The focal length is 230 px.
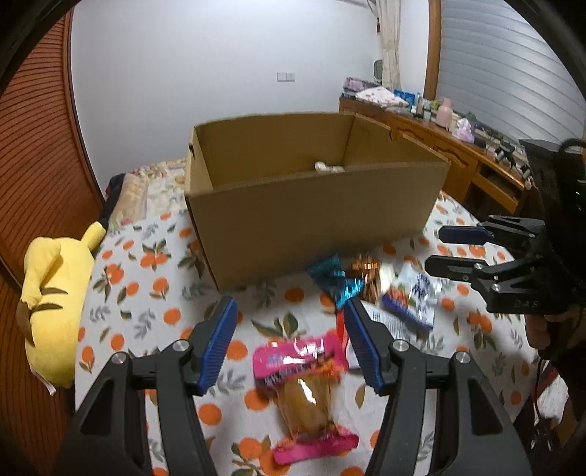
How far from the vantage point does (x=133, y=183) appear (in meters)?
0.79

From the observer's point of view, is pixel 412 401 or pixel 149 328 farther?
pixel 149 328

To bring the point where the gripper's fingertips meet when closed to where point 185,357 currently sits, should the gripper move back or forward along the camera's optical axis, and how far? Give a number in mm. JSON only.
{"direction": "back", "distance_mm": 62}

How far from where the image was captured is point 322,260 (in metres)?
0.25

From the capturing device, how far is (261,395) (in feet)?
0.50

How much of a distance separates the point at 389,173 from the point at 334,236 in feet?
0.28

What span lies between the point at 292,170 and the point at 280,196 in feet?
0.87

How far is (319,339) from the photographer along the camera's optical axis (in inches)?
7.43

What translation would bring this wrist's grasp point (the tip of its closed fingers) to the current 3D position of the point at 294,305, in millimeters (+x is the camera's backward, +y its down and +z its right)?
(-89, 28, 3)

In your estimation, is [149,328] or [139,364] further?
[149,328]

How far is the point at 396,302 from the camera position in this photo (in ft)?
0.66

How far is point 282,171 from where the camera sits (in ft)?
1.33

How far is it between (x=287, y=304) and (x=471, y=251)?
1.006 ft

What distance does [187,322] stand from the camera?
0.651 feet

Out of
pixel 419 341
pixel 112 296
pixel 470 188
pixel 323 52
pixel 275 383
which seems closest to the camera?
pixel 275 383

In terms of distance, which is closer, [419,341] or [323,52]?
[419,341]

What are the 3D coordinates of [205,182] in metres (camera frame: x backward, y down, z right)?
(-0.264, -0.077, -0.110)

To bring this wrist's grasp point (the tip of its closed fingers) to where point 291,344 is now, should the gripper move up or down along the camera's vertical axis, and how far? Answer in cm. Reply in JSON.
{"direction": "down", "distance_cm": 5.3}

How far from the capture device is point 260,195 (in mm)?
161

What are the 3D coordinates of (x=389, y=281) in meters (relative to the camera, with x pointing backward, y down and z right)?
(-0.224, 0.041, 0.105)

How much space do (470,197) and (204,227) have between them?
60.15 inches

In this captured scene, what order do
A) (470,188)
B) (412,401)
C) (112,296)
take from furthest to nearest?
(470,188), (112,296), (412,401)

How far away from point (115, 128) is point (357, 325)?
2180 millimetres

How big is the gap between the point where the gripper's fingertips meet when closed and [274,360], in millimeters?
74

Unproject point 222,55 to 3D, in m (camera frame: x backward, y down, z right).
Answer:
(-1.291, -1.526, -0.560)

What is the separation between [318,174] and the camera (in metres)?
0.17

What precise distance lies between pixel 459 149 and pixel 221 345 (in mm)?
1510
